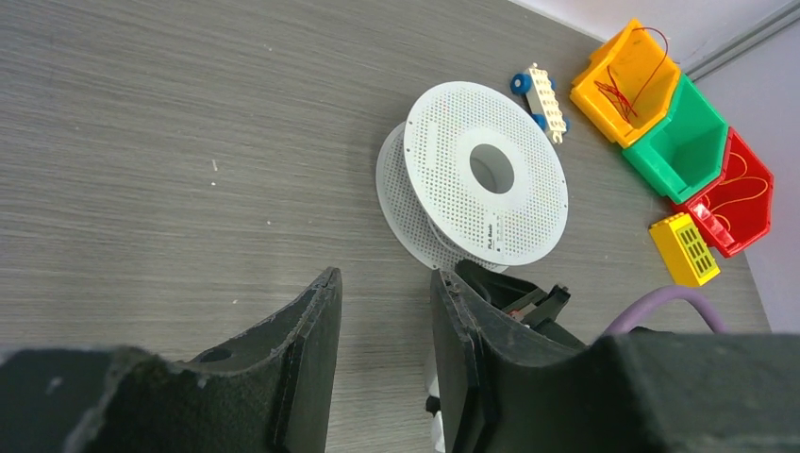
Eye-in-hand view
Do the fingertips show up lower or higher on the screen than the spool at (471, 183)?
Lower
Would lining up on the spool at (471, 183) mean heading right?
Yes
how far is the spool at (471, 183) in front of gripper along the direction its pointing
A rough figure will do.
Approximately 8 in
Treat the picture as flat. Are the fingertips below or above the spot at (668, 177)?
Below
